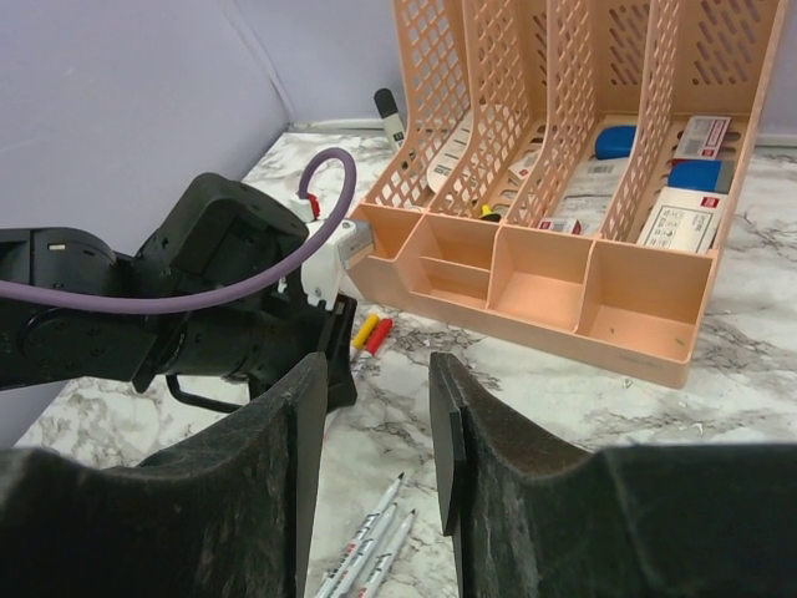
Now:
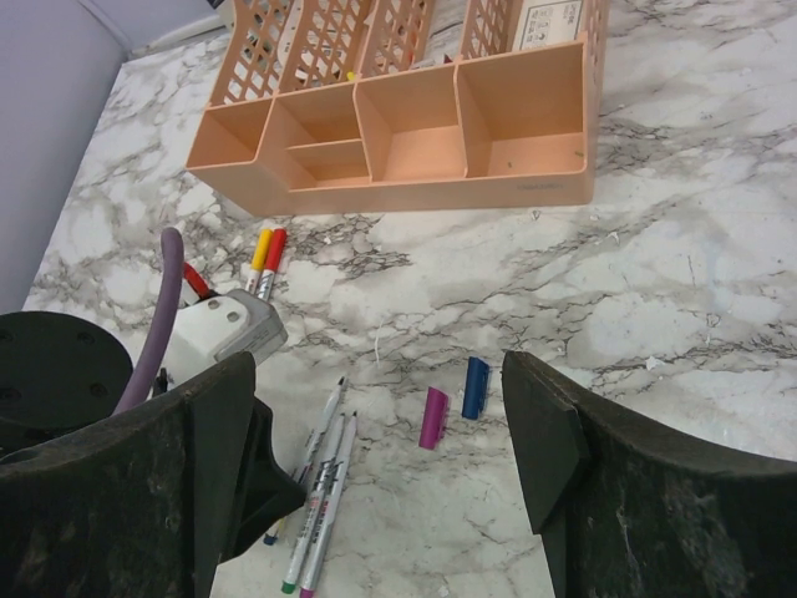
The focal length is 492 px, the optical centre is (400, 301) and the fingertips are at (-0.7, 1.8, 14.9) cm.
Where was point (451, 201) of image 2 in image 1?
[552, 346]
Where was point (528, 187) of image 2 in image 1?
[628, 359]
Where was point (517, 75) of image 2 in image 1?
[645, 264]
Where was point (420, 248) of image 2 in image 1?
[511, 378]
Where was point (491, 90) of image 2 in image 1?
[616, 267]
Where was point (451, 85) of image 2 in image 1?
[585, 255]
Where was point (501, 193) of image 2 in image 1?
[600, 355]
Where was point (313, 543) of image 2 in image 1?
out of view
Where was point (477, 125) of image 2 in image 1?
[595, 290]
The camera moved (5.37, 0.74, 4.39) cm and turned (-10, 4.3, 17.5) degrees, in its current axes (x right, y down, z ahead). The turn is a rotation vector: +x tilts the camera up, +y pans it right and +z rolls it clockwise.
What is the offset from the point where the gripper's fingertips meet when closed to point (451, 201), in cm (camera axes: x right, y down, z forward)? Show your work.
Match in image 1: (552, 346)
Lens distortion: small
Corrected for the turn = (552, 346) rotated by (10, -4.3, -17.5) degrees = (507, 219)
Shift in x = 507 - 451 = 56 px
Pixels from centre = 507 - 400 = 107 px
Depth = (focal length × move right - pixels from centre × move ahead) / shift = (492 × 5.37 - 107 × 4.39) / 56 = (2642.04 - 469.73) / 56 = 2172.31 / 56 = 38.8 cm
Right of the camera = (x - centre x) × depth / focal length = (451 - 400) × 38.8 / 492 = 4.0 cm
Down from the camera = (y - centre y) × depth / focal length = (201 - 301) × 38.8 / 492 = -7.9 cm
From the fingertips = (right, down, depth) - fingertips = (4.0, -7.9, 38.8) - (-0.7, 1.8, 14.9) = (4.7, -9.7, 23.9) cm
Is that point where the fingertips would close? no
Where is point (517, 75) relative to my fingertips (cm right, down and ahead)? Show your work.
Match in image 1: (645, 264)
Lens distortion: small
Corrected for the turn = (645, 264) rotated by (10, -4.3, -17.5) degrees = (575, 111)
Shift in x = 575 - 517 = 58 px
Pixels from centre = 575 - 400 = 175 px
Depth = (focal length × move right - pixels from centre × move ahead) / shift = (492 × 5.37 - 175 × 4.39) / 58 = (2642.04 - 768.25) / 58 = 1873.79 / 58 = 32.3 cm
Right of the camera = (x - centre x) × depth / focal length = (517 - 400) × 32.3 / 492 = 7.7 cm
Down from the camera = (y - centre y) × depth / focal length = (75 - 301) × 32.3 / 492 = -14.8 cm
From the fingertips = (right, down, depth) - fingertips = (7.7, -14.8, 32.3) - (-0.7, 1.8, 14.9) = (8.4, -16.6, 17.4) cm
Is that point where the fingertips would close? no
